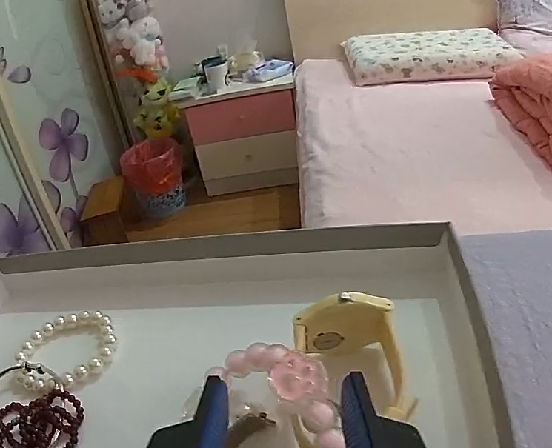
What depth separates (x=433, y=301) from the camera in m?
0.23

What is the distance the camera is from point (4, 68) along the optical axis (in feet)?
4.11

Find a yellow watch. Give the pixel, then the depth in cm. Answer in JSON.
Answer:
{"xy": [346, 326], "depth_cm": 20.0}

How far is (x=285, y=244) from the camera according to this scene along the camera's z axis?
10.41 inches

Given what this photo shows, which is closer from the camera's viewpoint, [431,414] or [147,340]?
[431,414]

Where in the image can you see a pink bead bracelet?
(324, 444)

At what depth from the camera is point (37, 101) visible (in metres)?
1.45

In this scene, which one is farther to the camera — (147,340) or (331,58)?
(331,58)

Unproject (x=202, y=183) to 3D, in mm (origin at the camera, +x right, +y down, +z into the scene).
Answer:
(-329, -186, 2038)

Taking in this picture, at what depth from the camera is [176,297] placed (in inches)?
10.75

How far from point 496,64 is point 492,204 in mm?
885

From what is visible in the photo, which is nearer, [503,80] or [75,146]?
[503,80]

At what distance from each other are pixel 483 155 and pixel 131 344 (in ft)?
3.25

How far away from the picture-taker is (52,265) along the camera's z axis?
295 millimetres

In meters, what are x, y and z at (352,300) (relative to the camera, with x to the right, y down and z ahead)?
(0.033, 0.032, 0.192)

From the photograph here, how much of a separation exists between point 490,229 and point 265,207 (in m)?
1.13

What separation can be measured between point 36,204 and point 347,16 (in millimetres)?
1436

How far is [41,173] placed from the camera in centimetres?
144.9

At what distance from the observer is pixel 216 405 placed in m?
0.10
